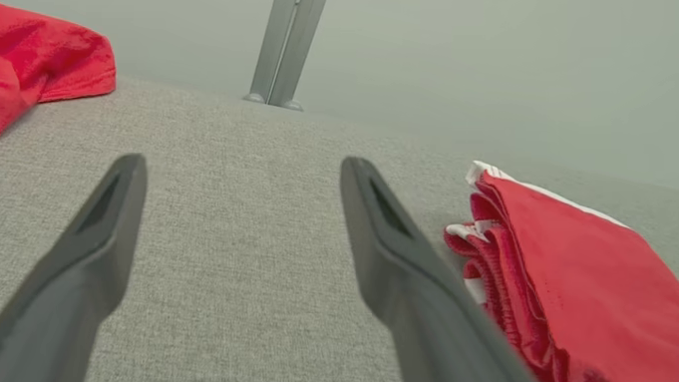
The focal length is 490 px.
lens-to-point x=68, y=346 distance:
6.4 centimetres.
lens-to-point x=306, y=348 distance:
24.3 centimetres.
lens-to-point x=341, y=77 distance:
79.0 centimetres.
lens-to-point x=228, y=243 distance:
27.6 centimetres.
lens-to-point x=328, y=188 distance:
35.9 centimetres.
